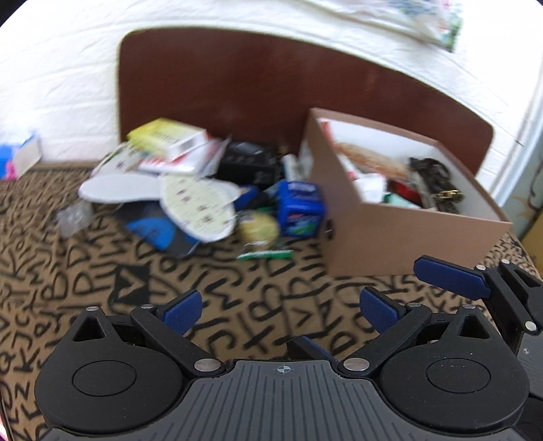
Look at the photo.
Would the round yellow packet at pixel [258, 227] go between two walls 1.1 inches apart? Nope
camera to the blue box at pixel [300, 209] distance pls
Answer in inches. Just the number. 12.1
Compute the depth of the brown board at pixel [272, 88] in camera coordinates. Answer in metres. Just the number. 0.384
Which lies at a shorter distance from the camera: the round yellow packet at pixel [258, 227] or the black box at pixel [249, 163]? round yellow packet
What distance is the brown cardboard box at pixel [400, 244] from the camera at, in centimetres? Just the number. 27.1
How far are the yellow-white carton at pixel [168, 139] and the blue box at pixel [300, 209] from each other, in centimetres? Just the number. 20.7
